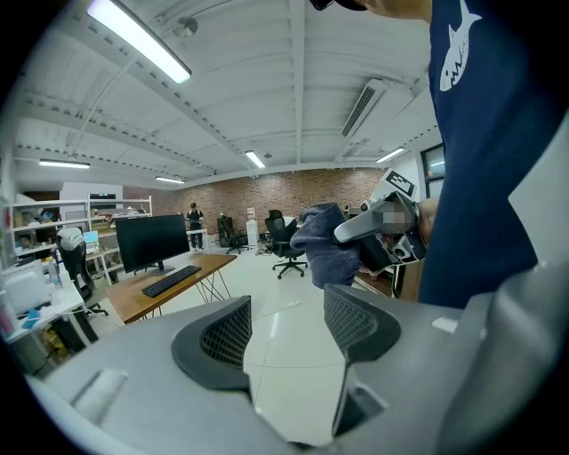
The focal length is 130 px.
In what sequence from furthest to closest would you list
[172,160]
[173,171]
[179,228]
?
[173,171] → [172,160] → [179,228]

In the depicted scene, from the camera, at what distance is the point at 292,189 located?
15.025ft

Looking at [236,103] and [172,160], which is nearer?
[236,103]

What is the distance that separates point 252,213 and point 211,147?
248.5cm

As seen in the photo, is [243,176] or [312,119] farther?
[243,176]

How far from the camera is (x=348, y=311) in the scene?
6.7 centimetres

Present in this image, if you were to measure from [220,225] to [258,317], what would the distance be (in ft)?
11.052

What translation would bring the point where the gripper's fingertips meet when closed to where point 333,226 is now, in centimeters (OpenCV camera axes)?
(5.8, -5.0, 6.9)

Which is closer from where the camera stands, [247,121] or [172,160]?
[247,121]

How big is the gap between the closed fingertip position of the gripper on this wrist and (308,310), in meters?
1.559

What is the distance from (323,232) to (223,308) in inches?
5.80

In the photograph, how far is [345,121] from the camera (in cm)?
224.2

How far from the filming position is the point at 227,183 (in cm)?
475.2

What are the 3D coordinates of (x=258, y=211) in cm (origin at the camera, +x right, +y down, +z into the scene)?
(-98.9, -46.1, 471.3)

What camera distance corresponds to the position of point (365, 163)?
401.5cm

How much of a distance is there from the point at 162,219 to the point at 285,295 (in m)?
1.617

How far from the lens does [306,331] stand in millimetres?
1049

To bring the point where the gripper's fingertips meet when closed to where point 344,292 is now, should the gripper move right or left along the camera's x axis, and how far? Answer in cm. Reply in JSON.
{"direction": "right", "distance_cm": 2.9}

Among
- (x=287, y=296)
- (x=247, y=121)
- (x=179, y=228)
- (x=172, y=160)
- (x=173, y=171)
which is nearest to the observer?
(x=179, y=228)

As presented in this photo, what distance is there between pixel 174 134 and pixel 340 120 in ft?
11.244

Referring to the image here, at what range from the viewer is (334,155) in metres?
4.045

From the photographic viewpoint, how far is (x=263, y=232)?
15.518 feet

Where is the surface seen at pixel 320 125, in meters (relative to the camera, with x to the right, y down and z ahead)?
(0.741, -2.114, 2.461)

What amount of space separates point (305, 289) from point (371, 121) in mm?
3280

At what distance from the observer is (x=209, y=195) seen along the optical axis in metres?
4.790

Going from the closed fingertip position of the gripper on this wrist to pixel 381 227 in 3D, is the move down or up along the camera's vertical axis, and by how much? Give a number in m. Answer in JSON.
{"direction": "up", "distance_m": 0.049}

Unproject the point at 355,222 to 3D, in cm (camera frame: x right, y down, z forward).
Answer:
(8.9, -0.2, 16.2)
